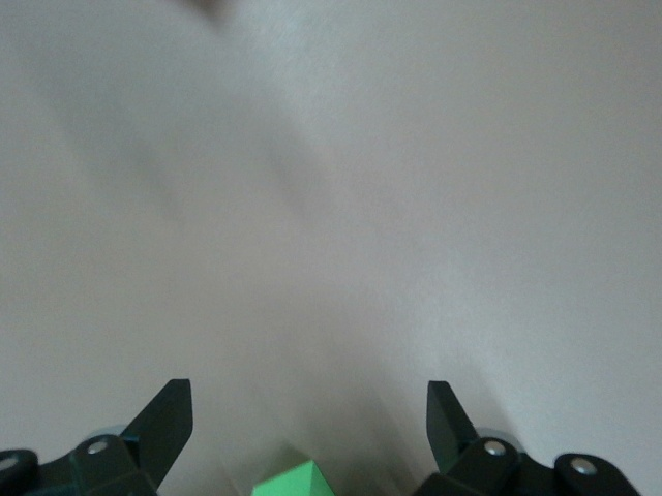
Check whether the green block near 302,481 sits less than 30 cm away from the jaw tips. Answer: yep
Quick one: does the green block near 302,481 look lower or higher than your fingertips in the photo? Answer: lower
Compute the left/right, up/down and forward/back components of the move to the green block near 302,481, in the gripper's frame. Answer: 1.6 cm to the left, 14.0 cm down, 15.2 cm forward
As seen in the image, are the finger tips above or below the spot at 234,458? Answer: above
